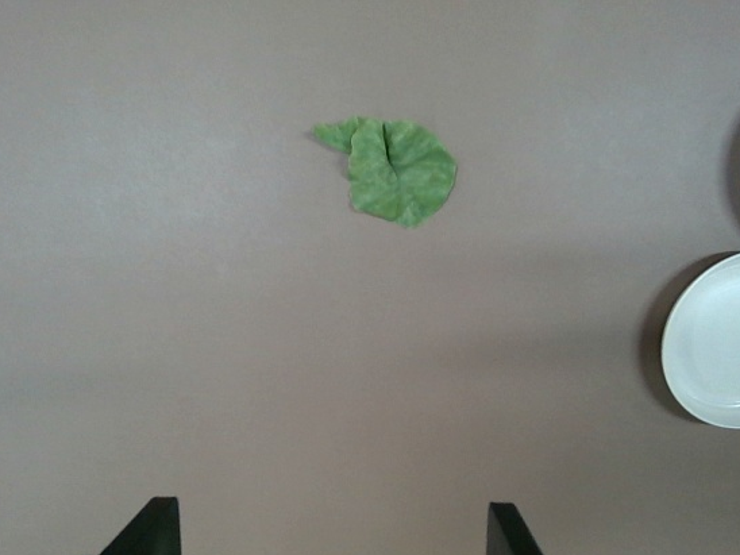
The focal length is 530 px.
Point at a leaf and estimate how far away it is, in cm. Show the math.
Location: (400, 168)
Opposite edges: (369, 118), (423, 220)
Apparent span = sqrt((423 - 369)^2 + (220 - 118)^2) = 115 px
Physical span ≈ 11.6 cm
Depth = focal length * physical span / apparent span = 530 * 11.6 / 115 = 53.5 cm
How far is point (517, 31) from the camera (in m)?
0.512
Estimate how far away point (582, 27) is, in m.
0.511
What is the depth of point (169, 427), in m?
0.602
